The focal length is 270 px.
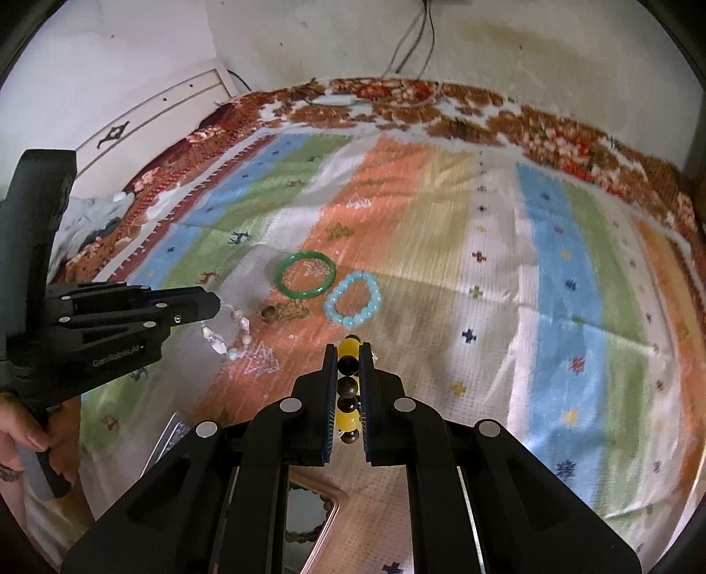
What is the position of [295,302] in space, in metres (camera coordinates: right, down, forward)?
(-0.064, 0.015, 0.305)

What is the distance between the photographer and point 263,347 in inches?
10.65

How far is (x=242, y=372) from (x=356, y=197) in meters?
0.308

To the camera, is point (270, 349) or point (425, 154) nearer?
point (270, 349)

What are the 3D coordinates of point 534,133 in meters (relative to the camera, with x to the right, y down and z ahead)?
(0.515, -0.440, 0.542)

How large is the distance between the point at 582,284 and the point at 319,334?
1.165 feet

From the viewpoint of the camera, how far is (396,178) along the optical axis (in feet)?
1.465

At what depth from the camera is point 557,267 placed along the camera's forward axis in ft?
0.963

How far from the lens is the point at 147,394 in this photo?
0.748 ft

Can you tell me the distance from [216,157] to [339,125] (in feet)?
1.136

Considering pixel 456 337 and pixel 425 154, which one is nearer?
pixel 456 337

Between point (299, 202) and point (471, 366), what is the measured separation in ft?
1.157

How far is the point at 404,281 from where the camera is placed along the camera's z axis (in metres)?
0.308

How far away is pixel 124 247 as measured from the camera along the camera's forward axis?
1.383 ft

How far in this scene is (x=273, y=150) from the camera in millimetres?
581

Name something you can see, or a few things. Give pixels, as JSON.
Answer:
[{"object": "white cabinet", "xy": [146, 119]}, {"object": "yellow-and-black bead bracelet", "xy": [347, 389]}]

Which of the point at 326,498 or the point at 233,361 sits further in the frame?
the point at 233,361

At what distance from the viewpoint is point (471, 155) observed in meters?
0.492
